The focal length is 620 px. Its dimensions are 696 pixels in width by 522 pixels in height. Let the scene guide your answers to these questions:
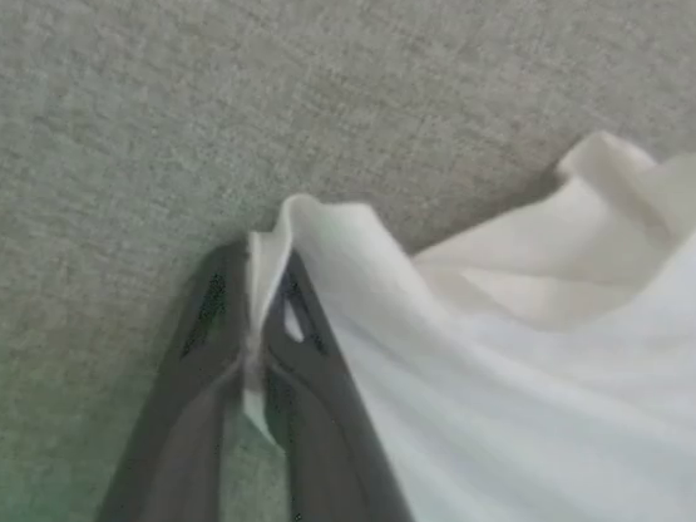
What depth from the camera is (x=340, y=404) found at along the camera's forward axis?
75 mm

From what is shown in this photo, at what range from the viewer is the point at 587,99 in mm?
117

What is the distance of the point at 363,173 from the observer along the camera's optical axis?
0.097 meters

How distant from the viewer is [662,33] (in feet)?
0.401

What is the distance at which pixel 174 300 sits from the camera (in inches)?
3.38

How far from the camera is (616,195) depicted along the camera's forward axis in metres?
0.118

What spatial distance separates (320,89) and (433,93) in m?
0.020

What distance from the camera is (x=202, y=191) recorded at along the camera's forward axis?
0.281 ft

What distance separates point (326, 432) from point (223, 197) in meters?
0.036

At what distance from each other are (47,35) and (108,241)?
0.028 metres

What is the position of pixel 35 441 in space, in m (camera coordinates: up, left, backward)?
(-0.025, 0.043, -0.080)

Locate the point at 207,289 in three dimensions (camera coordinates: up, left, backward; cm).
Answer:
(-0.4, 1.9, -8.4)

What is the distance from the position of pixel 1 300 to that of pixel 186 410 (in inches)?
1.16

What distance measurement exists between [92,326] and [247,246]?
2.5cm

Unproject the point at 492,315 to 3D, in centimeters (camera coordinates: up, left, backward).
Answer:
(-0.9, -2.2, -10.6)

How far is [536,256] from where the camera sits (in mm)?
114

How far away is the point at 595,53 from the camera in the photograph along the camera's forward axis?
11.6 centimetres
